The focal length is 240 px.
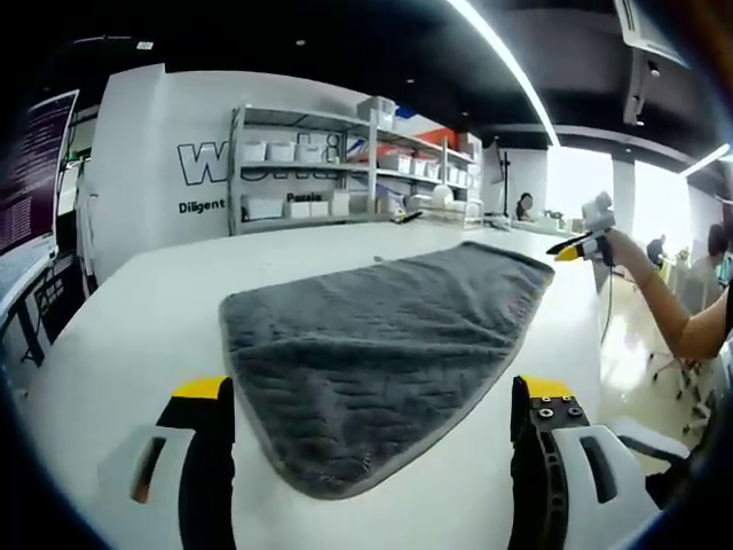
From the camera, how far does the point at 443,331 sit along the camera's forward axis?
0.833 feet

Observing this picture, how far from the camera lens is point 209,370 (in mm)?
173

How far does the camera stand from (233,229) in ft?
7.327

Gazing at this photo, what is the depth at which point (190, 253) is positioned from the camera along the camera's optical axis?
637 mm

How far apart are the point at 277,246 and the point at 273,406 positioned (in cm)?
63.7

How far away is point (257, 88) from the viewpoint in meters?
1.995

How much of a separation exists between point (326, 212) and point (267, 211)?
703 mm

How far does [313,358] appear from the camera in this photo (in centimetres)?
20.2

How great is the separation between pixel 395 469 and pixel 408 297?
25.6 centimetres

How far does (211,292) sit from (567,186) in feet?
22.014

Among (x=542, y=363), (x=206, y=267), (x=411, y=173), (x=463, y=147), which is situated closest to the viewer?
(x=542, y=363)

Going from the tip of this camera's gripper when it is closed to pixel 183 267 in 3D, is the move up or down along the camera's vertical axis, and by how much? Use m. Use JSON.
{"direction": "up", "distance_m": 0.067}

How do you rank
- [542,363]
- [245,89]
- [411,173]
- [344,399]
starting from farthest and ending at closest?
[411,173] > [245,89] > [542,363] > [344,399]

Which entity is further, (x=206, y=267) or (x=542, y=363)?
(x=206, y=267)

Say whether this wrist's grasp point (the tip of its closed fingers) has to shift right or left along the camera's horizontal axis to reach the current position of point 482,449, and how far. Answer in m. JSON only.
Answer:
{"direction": "right", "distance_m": 0.075}

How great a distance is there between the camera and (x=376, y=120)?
7.961 feet

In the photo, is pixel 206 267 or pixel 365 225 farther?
pixel 365 225

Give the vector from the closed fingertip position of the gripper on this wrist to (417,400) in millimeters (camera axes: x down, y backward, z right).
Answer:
(42, -34, 36)

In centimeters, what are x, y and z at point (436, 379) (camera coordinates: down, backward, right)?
(8.7, -18.0, 5.4)

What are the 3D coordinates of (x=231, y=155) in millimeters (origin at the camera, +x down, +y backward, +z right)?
(-1235, -2006, -1449)

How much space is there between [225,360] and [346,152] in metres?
3.286

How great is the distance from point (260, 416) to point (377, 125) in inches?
121.68

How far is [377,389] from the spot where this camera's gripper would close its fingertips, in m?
0.061

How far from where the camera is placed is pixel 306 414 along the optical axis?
14.1cm

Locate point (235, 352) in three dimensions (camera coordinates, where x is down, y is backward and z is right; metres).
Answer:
(0.074, -0.196, -0.129)

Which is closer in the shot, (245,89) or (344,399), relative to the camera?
(344,399)

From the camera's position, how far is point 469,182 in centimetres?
429.9
